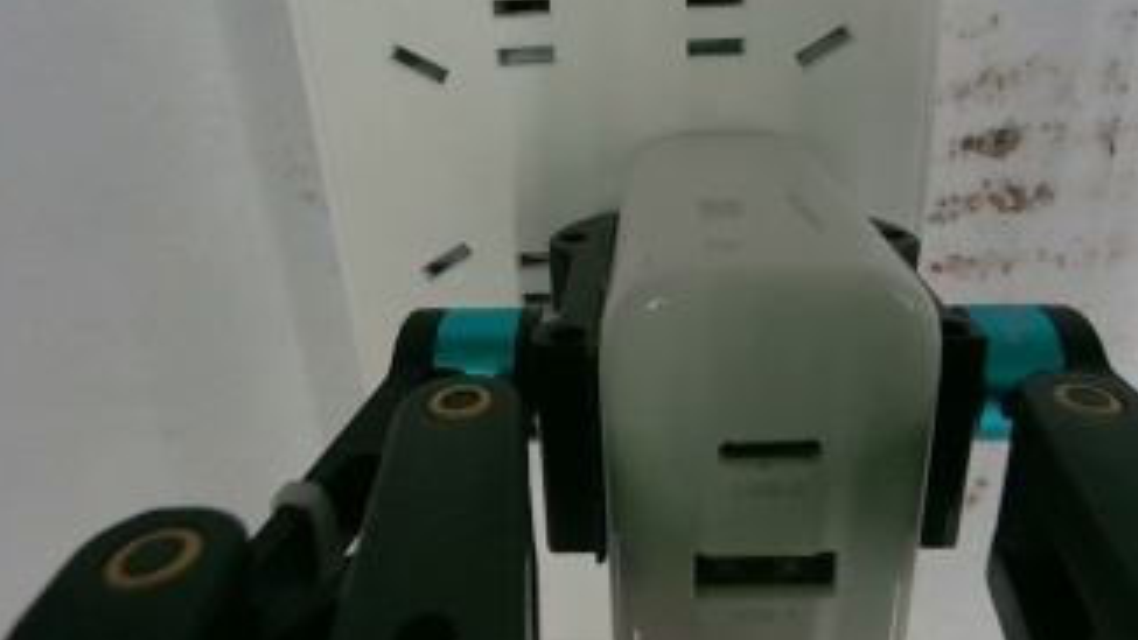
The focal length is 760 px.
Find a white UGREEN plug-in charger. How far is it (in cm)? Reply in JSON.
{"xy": [768, 326], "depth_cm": 6.2}
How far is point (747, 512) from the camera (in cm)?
6.8
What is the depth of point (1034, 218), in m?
0.140
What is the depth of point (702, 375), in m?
0.063
